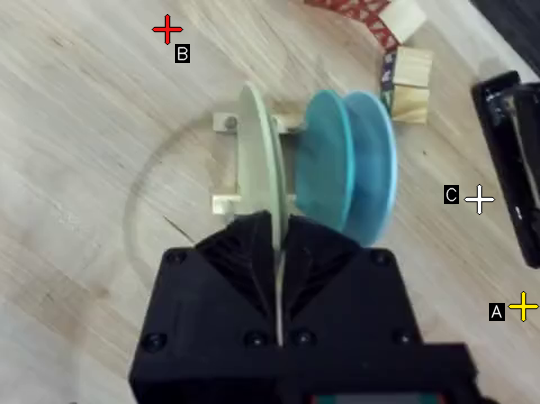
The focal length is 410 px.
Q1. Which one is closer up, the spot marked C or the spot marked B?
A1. the spot marked B

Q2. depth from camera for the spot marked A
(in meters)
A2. around 0.404 meters

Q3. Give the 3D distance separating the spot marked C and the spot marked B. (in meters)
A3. around 0.313 meters

